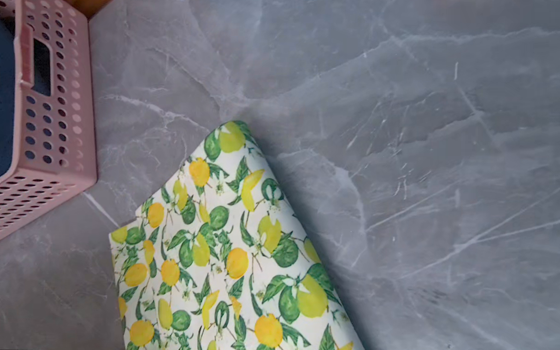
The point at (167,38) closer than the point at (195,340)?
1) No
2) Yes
1) No
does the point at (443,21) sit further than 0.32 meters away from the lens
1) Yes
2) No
2) No
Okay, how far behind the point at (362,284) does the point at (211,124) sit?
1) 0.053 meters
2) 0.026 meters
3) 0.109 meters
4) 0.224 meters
3) 0.109 meters
